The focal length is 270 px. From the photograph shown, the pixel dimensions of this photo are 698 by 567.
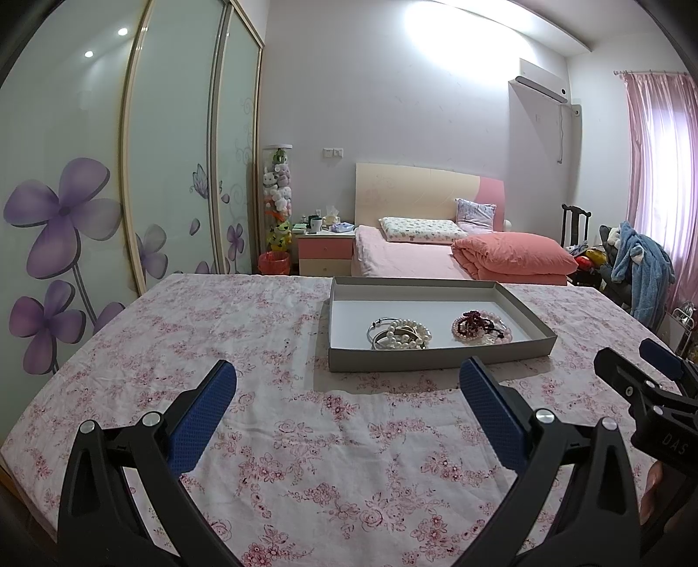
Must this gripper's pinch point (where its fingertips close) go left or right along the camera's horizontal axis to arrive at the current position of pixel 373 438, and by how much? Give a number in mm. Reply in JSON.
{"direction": "right", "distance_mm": 23}

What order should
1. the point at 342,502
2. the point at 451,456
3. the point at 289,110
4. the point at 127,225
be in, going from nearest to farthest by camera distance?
the point at 342,502, the point at 451,456, the point at 127,225, the point at 289,110

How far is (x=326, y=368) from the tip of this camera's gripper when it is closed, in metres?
0.184

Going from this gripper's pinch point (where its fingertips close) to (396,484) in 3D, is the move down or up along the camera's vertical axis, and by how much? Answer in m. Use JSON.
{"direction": "down", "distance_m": 0.125}

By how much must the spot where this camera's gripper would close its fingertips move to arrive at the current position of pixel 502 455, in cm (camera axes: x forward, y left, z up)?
(-7.1, -4.8, -1.8)

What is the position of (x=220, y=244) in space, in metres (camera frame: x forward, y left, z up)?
(1.543, 0.802, 0.248)

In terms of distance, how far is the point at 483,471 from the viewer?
16.8cm

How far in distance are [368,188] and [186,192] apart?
1518mm

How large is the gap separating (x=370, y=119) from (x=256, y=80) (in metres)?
1.088

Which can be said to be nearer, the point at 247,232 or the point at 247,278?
the point at 247,278

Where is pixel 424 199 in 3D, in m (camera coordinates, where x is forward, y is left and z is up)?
(2.261, -0.682, 0.747)

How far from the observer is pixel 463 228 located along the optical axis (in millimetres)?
2128

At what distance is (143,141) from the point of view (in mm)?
710

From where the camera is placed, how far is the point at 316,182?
2.245m

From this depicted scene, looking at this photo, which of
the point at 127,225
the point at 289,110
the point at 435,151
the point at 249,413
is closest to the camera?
the point at 249,413

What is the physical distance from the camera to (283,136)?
2064 millimetres

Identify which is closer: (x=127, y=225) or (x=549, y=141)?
(x=127, y=225)

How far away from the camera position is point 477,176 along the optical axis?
2.201m

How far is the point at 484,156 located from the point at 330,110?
4.990 feet

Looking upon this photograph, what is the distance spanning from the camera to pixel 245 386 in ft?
0.863

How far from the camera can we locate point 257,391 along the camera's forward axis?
25.8 cm

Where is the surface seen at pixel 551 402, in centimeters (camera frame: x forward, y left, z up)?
(22.8, -24.2, -14.2)

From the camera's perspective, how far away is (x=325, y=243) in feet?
6.884

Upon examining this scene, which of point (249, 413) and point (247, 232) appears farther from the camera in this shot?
point (247, 232)

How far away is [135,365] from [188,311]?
15.5cm

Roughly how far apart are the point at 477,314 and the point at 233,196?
5.996 ft

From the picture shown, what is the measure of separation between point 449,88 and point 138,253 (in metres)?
2.690
